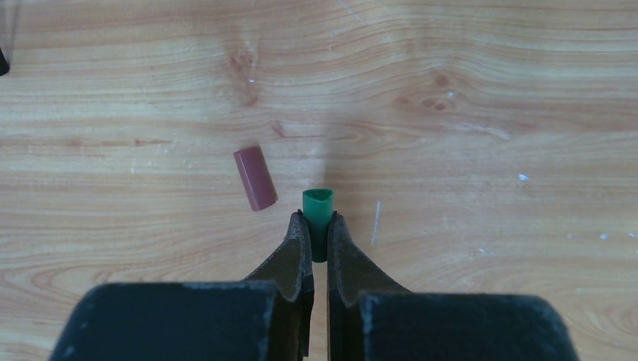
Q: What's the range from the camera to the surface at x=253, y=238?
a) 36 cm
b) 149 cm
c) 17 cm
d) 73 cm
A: c)
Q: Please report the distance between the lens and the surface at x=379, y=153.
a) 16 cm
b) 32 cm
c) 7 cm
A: a)
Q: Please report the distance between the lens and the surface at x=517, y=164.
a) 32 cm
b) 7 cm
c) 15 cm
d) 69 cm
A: c)
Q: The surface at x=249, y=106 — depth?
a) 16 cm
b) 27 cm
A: a)
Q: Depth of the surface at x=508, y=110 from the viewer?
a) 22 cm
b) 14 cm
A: b)
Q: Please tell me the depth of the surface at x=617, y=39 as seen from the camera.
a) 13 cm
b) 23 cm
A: a)
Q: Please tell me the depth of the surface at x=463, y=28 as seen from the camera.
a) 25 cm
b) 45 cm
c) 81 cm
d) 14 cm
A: d)
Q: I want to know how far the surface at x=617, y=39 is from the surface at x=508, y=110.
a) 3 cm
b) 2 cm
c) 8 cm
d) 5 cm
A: d)
